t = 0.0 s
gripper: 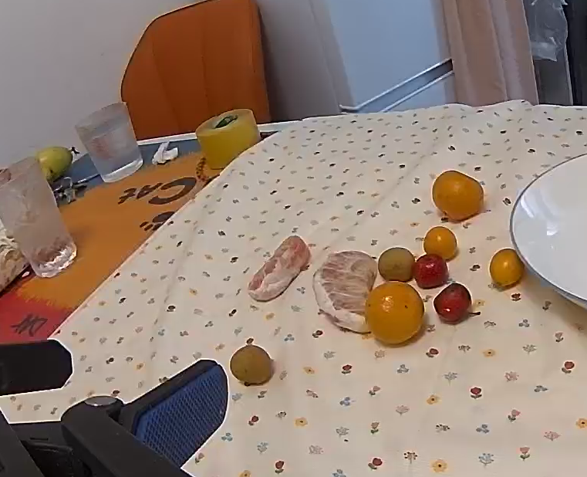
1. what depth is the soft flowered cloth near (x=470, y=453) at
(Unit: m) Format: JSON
{"value_m": 0.284}
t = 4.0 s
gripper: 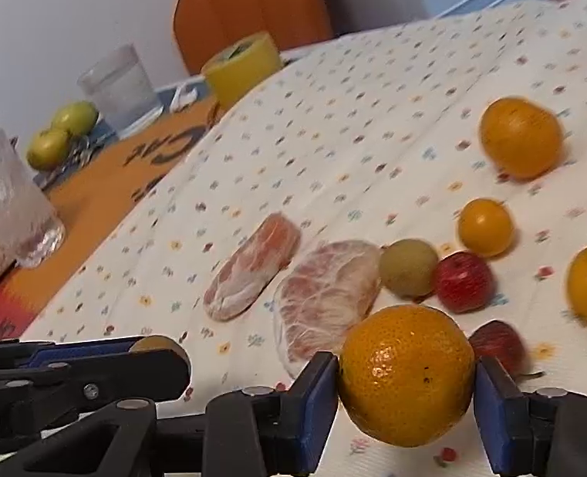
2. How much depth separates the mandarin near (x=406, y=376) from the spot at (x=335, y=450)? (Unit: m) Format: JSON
{"value_m": 0.087}
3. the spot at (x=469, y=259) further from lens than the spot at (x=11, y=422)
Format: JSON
{"value": true}
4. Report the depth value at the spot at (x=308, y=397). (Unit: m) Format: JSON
{"value_m": 0.111}
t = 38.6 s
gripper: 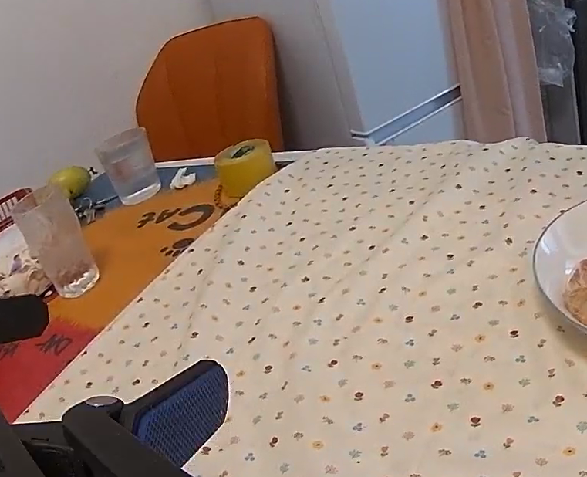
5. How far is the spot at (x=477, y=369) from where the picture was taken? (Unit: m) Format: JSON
{"value_m": 0.389}
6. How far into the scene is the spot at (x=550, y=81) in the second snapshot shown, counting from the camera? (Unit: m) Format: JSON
{"value_m": 0.336}
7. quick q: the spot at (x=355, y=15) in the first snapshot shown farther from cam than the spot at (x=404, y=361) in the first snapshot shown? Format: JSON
{"value": true}
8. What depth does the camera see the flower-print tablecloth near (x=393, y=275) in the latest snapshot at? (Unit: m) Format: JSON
{"value_m": 0.516}
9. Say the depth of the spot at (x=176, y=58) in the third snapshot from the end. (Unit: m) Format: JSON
{"value_m": 1.413}
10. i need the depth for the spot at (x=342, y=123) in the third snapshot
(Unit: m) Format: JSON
{"value_m": 1.302}
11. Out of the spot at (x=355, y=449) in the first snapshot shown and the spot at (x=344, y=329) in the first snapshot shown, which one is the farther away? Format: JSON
{"value": "spot at (x=344, y=329) in the first snapshot shown"}
